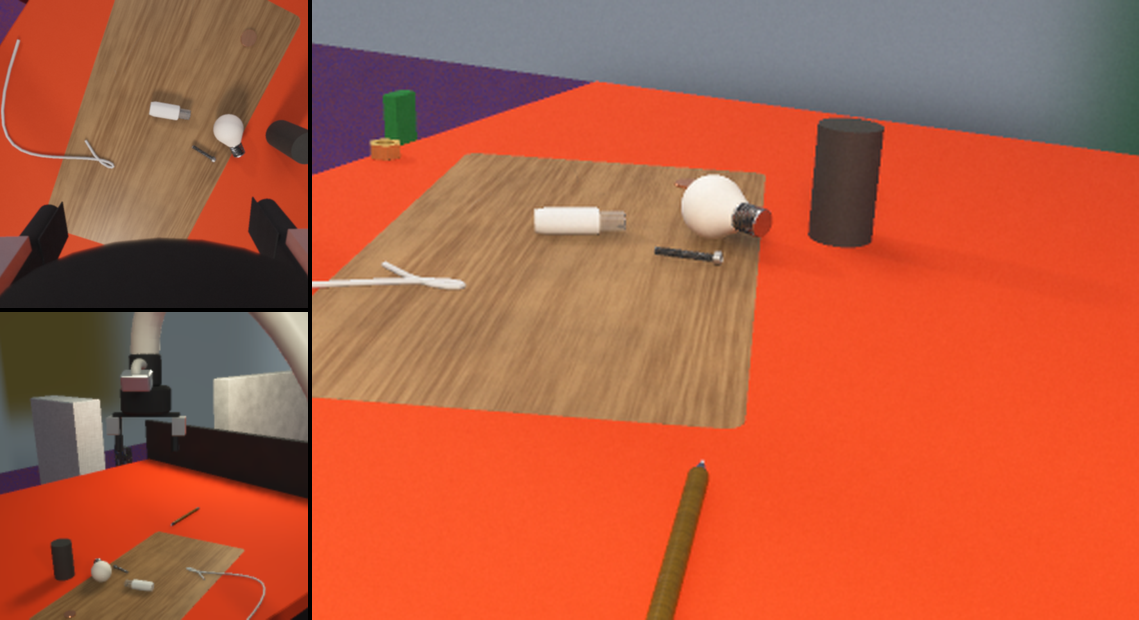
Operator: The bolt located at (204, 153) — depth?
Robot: 363 millimeters
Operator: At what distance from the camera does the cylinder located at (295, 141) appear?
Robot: 296 millimeters
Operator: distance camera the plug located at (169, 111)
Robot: 335 millimeters
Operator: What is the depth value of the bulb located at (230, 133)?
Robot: 323 millimeters
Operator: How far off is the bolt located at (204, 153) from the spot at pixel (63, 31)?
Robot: 231 millimeters
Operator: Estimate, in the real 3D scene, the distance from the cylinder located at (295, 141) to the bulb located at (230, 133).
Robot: 71 millimeters
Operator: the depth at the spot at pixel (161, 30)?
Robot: 318 millimeters
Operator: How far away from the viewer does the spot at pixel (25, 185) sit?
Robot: 376 millimeters
